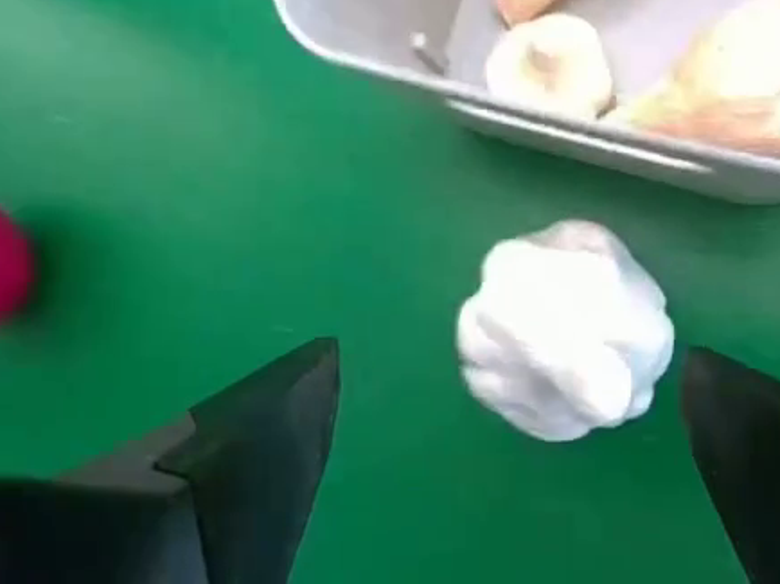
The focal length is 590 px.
The left-right offset of the bulb with respect to the end effector is 14 mm right.
Looking down the gripper's axis, the fingertips are behind the bulb by 26 mm.
